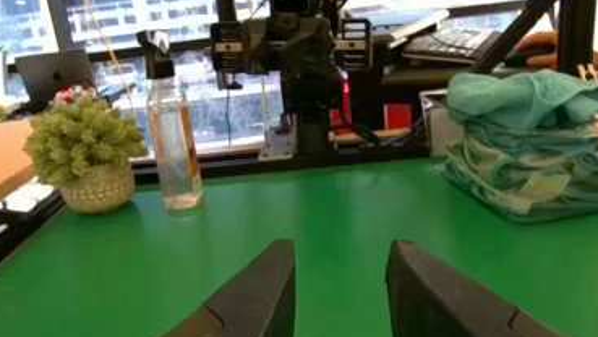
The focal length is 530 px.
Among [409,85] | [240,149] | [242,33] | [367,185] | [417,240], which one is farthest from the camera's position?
[409,85]

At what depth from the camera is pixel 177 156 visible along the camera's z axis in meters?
0.646

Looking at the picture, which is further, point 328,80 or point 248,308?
point 328,80

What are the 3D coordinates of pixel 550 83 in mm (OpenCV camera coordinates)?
(237, -80, 504)

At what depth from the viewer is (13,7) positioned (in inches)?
132.96

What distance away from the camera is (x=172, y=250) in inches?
21.85

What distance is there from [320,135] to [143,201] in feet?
0.871

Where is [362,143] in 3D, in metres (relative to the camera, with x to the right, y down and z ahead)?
(0.098, -0.039, 0.824)

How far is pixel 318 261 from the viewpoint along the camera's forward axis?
1.641 feet

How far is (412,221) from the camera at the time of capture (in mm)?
563

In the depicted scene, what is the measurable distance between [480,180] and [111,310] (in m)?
0.394

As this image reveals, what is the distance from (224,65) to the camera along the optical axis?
60.8 centimetres

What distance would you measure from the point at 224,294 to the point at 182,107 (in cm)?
57.9

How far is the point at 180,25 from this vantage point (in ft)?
11.500

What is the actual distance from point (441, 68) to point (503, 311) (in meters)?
1.042

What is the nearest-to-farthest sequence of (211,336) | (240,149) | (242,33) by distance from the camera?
(211,336) → (242,33) → (240,149)

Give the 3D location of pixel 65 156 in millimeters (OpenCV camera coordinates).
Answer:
(-282, -15, 623)

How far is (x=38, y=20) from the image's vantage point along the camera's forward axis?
3420mm

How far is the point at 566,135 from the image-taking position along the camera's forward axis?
48.9 cm

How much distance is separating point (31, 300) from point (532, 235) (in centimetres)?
47.8

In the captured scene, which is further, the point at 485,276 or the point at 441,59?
the point at 441,59

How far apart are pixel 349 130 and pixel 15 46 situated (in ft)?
10.877
